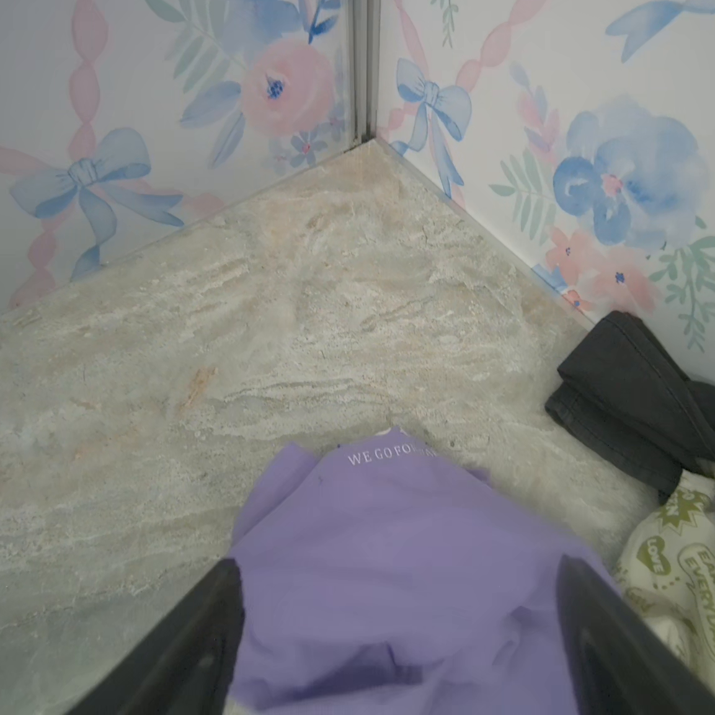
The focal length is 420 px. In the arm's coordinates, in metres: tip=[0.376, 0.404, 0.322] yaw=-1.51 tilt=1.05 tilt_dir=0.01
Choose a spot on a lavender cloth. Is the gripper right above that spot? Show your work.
Lavender cloth: at (397, 566)
Going straight down, the gripper lands at: (368, 617)
Offset right in the image ≈ 0.019 m
Offset up in the image ≈ 0.028 m
Image right, in the arm's axes = (cos(yaw), sin(yaw)) = (cos(-1.51), sin(-1.51)) = (0.061, -0.998)
Image up, in the arm's axes = (-sin(yaw), cos(yaw)) = (0.998, 0.061)
Move = offset right × image right + offset up × image up = 0.019 × (0.061, -0.998) + 0.028 × (0.998, 0.061) = (0.029, -0.017) m
Goal = tip + move = (0.376, 0.404) + (0.029, -0.017) = (0.405, 0.387) m
Length of the move = √(0.029² + (-0.017)²) = 0.034 m
Lined up (within 0.02 m)? 0.034 ≥ 0.02, so no
